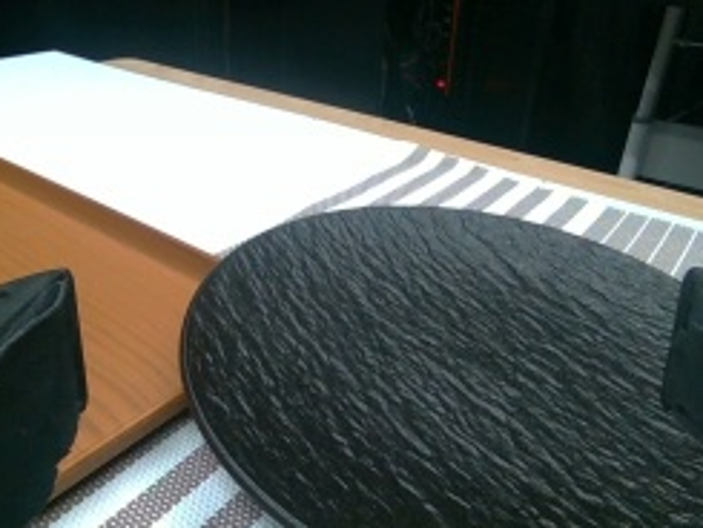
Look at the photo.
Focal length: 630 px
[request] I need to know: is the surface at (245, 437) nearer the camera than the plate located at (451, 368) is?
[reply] Yes.
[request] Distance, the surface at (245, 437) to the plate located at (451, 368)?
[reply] About 0.086 m.
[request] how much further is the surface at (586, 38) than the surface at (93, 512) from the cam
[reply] About 1.433 m.
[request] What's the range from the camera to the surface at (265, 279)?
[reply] About 0.250 m.
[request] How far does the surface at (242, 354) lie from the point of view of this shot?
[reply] About 0.211 m.
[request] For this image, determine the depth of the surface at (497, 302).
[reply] About 0.267 m.
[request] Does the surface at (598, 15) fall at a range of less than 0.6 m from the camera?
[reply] No.
